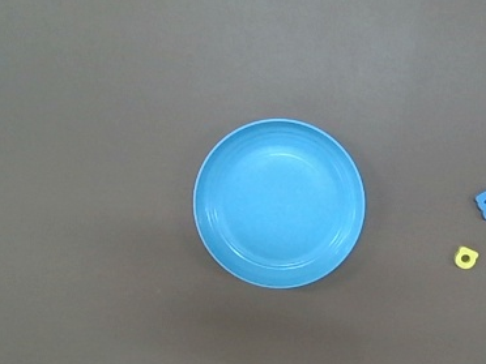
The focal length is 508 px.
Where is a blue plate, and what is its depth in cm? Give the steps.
Location: (280, 203)
Edge pixels: (192, 203), (365, 203)
Size in pixels = 365 − 192 = 173 px
Actual size ≈ 19.9 cm
Depth = focal length × actual size ÷ size in pixels = 508 × 19.9 ÷ 173 = 58.4 cm
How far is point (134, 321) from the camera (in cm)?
64.0
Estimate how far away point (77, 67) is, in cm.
58.1
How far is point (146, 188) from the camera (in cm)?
60.7
